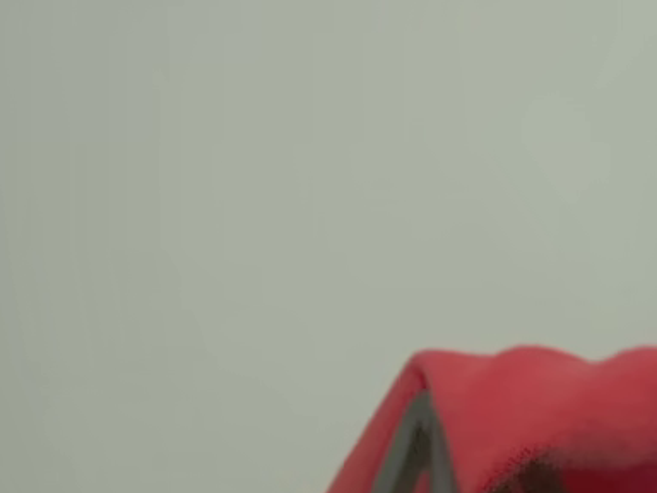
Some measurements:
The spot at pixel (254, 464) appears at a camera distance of 52.4 centimeters.
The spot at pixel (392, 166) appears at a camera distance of 54.5 centimeters.
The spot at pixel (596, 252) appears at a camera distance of 59.5 centimeters.
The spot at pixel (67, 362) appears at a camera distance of 49.1 centimeters.
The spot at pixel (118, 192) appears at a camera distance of 49.6 centimeters.
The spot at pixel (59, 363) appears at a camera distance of 49.0 centimeters.
